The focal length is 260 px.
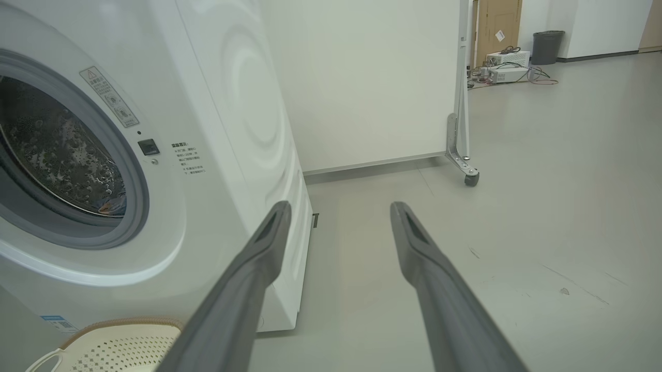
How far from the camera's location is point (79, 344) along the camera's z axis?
524 millimetres

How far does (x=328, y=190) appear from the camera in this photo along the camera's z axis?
1194mm

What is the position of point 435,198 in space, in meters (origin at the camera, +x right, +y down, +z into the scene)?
(0.411, -0.031, 0.969)

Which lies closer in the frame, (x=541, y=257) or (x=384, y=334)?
(x=384, y=334)

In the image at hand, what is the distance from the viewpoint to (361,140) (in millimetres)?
1105

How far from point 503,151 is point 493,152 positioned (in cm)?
4.6

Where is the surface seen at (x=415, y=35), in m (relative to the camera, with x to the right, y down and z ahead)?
(0.309, -0.605, 0.886)

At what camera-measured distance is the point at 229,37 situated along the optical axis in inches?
16.73

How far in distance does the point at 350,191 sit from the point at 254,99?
69.4cm

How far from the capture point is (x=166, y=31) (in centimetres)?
27.9

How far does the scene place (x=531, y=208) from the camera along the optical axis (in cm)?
80.7

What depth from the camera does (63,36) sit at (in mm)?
270

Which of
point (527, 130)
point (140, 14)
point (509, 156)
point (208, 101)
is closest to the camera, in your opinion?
point (140, 14)

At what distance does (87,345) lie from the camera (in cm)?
53.5

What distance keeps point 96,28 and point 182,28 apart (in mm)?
88

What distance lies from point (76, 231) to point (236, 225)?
345mm

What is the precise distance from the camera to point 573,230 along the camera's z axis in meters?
0.694

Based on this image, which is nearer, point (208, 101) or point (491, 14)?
point (208, 101)

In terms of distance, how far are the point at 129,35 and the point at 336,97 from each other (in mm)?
814

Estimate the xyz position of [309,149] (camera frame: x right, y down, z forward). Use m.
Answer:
(-0.087, -0.255, 1.130)

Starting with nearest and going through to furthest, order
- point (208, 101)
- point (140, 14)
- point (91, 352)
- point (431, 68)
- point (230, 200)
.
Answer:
1. point (140, 14)
2. point (208, 101)
3. point (230, 200)
4. point (91, 352)
5. point (431, 68)

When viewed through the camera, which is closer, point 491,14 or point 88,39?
point 88,39

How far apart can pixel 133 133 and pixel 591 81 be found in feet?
9.536
